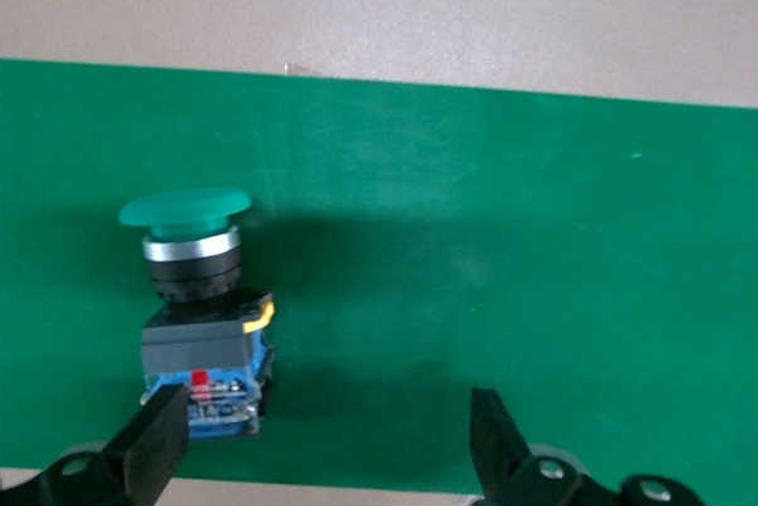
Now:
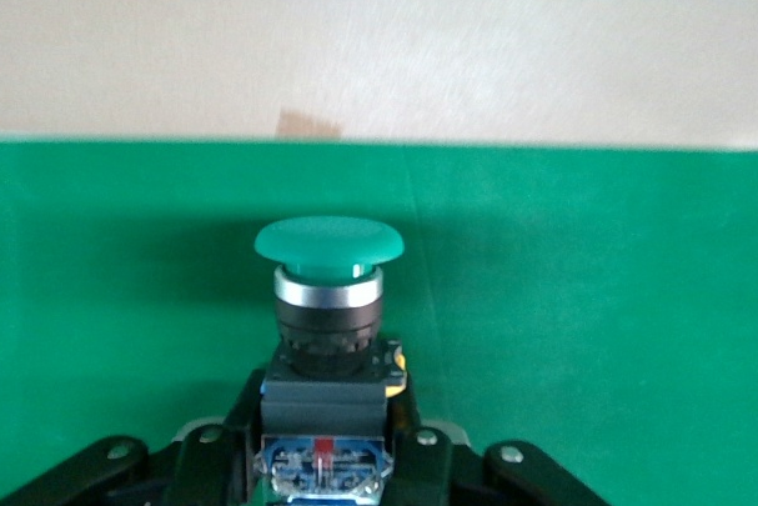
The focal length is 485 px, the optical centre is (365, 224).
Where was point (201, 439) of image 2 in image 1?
on the gripper
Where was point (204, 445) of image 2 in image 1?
on the gripper
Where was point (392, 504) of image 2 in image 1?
on the gripper
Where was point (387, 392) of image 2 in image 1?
moved
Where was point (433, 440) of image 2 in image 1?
on the gripper
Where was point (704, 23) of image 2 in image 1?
out of view
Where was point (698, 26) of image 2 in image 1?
[685, 2]
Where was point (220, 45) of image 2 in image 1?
out of view
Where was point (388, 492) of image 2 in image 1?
on the gripper
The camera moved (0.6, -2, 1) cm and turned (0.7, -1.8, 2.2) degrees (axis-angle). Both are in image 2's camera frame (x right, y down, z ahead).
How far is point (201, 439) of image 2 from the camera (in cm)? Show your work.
Match in image 1: it moves with the camera, so can't triangulate
Depth by eye ≈ 11.5 cm
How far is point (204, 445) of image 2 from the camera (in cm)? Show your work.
Match in image 1: it moves with the camera, so can't triangulate
Depth by eye ≈ 11.3 cm
